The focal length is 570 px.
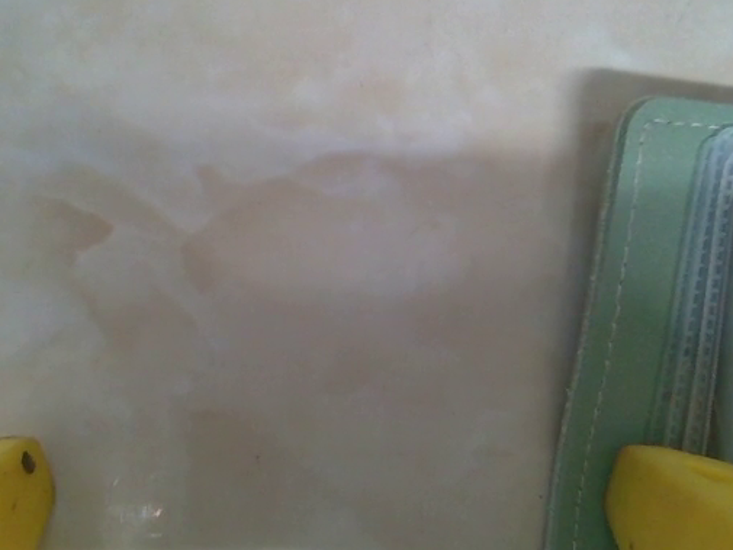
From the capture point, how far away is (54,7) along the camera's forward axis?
84 mm

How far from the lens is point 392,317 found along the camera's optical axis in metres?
0.10

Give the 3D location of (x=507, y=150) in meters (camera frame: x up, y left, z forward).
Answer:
(0.020, -0.023, 0.094)

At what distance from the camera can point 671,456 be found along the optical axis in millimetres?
88

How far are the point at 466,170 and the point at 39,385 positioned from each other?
0.257 ft

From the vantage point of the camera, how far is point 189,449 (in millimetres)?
94

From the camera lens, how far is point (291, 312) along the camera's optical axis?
9.3cm

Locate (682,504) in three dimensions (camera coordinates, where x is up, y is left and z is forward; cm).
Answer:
(-3.1, -4.2, 8.0)

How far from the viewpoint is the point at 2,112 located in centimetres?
8.5

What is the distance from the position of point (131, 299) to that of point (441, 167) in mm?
55

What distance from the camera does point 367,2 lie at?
3.50 inches

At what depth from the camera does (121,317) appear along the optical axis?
91 mm

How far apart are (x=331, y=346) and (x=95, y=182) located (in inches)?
1.83

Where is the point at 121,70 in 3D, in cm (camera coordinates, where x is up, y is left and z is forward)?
(3.2, 3.9, 8.6)

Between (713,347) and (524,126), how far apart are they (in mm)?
45

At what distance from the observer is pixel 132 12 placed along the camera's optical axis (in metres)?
0.09

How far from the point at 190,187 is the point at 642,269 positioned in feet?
0.23
